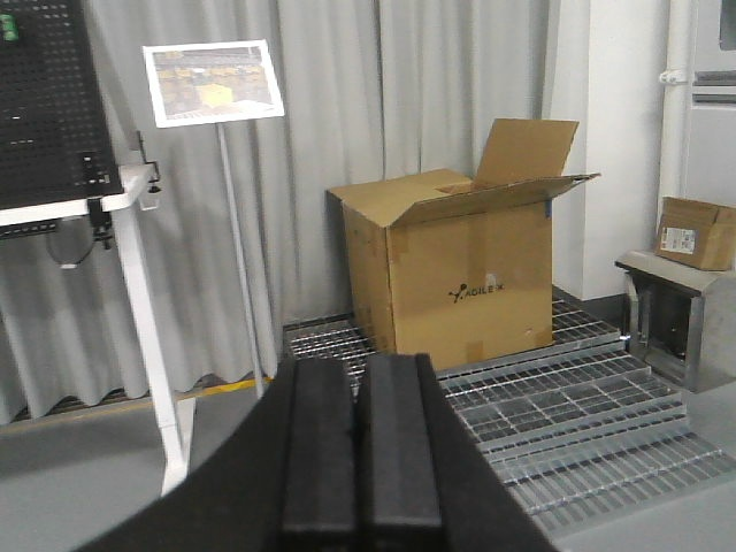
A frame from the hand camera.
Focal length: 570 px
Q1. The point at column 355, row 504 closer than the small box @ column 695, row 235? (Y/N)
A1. Y.

